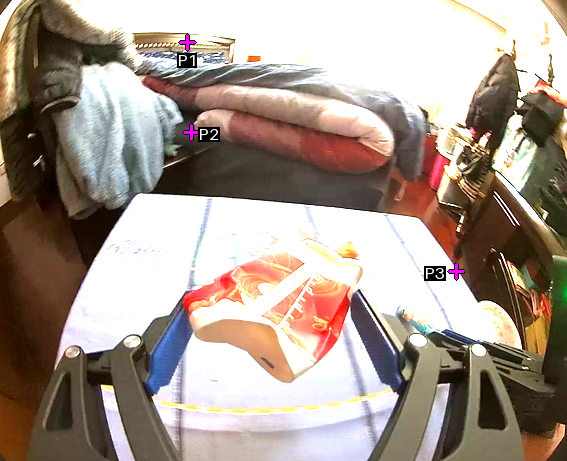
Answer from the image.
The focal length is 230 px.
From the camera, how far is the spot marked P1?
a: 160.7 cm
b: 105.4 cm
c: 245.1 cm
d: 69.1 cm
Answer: a
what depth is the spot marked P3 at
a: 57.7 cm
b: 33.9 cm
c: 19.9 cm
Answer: b
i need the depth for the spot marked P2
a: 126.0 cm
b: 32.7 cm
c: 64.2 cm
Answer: c
